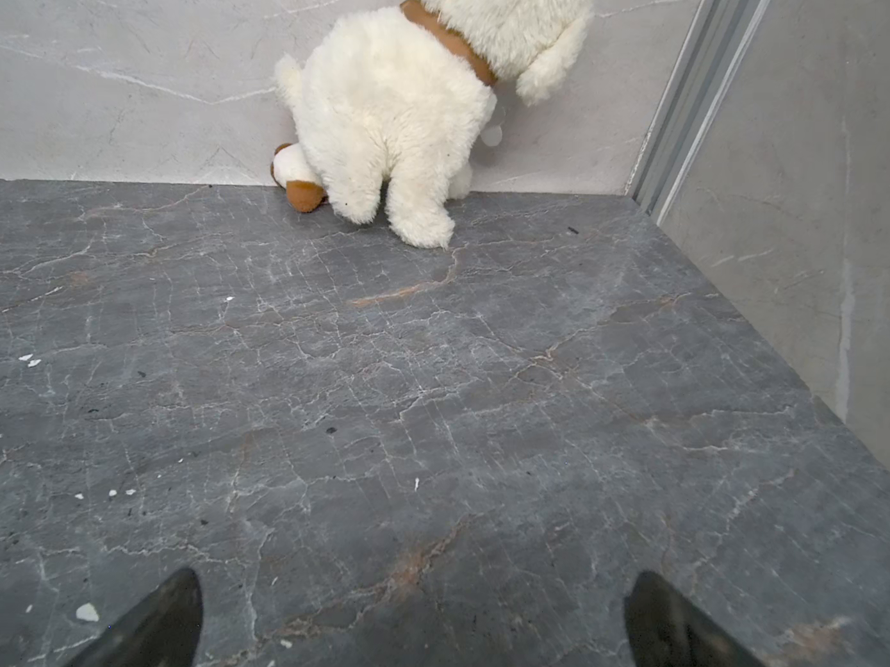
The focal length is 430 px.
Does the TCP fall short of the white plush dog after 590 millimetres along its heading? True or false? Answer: false
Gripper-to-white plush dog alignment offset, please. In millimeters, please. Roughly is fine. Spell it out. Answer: left by twenty-four millimetres, up by ninety-five millimetres
